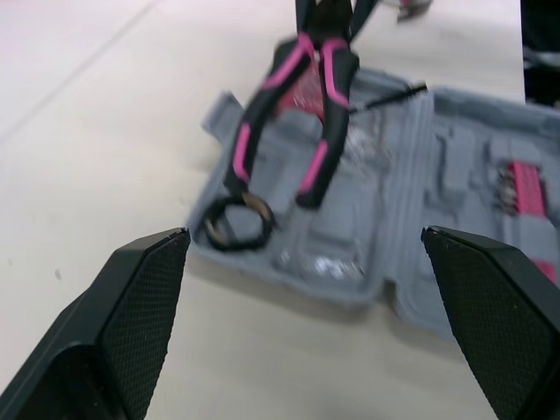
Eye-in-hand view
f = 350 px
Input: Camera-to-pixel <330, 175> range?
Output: 7.0 in
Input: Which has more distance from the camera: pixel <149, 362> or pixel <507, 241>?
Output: Pixel <507, 241>
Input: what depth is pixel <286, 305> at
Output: 8.3 in
